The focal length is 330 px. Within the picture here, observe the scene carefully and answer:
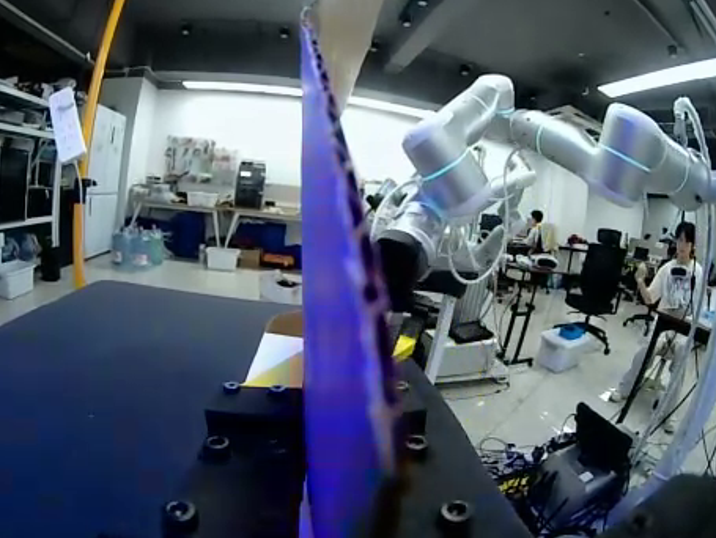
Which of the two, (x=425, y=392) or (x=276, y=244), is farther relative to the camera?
(x=276, y=244)

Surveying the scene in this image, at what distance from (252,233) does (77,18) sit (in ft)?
12.02

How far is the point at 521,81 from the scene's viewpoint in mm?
4175

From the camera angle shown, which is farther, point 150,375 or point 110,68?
point 110,68

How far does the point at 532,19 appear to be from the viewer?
2.53 meters

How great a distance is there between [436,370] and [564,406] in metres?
0.94

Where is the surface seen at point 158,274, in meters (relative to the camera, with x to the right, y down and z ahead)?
(-2.151, 0.105, 3.146)

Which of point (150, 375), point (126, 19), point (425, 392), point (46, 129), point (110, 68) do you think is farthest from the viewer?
point (110, 68)

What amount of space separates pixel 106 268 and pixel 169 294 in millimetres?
3294

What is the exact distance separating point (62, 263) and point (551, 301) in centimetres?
637.3

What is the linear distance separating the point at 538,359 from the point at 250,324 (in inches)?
93.59

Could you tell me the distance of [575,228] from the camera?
16.705 feet

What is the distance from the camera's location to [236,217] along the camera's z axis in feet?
13.59

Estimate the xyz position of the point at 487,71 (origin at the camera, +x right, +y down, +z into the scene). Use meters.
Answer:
(2.093, -2.938, 4.190)

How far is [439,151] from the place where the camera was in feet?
1.66

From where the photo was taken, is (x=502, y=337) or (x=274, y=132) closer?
(x=502, y=337)

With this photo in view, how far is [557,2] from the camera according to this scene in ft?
6.78

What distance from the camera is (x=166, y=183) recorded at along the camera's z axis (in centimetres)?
400.3

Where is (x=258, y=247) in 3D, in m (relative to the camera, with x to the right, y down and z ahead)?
(-1.314, -0.274, 4.278)

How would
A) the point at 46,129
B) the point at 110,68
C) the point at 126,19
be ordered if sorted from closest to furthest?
the point at 46,129, the point at 126,19, the point at 110,68

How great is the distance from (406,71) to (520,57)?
172.0 cm

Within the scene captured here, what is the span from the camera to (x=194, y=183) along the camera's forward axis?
13.721 ft

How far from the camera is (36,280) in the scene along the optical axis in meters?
2.02
